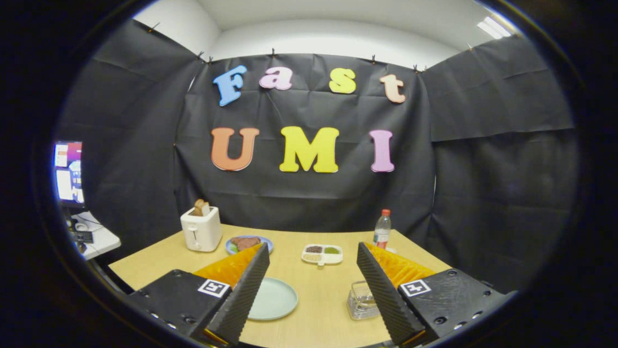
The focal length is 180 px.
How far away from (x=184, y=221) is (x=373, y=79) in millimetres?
1469

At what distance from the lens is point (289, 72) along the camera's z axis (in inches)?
40.70

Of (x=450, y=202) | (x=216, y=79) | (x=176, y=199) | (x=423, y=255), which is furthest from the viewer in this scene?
(x=216, y=79)

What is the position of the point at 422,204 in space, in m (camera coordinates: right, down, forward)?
(0.744, 0.236, 0.978)

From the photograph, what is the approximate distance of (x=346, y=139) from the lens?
107.2cm

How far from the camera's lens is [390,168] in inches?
41.12

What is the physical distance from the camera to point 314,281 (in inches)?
17.84

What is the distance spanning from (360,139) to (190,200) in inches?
47.18

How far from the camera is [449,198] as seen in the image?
81.8cm

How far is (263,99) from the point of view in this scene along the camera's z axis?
3.388 feet

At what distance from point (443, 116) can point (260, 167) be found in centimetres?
127.0

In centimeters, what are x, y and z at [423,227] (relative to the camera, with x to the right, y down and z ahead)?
(76.9, 42.8, 96.1)

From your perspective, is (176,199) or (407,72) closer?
(176,199)

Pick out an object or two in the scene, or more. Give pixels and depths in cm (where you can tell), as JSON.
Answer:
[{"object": "small divided dish", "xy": [322, 254], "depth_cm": 62.3}, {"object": "white toaster", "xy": [201, 230], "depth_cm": 51.8}, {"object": "wooden table", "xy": [313, 318]}, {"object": "screen", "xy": [69, 171]}, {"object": "wire cutlery holder", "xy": [361, 300]}, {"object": "pale green plate", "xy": [276, 299]}]

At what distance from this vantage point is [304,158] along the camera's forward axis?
1062 mm

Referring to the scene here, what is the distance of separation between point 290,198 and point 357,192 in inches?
15.95

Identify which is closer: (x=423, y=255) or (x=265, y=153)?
(x=423, y=255)

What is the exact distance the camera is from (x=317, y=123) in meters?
1.060
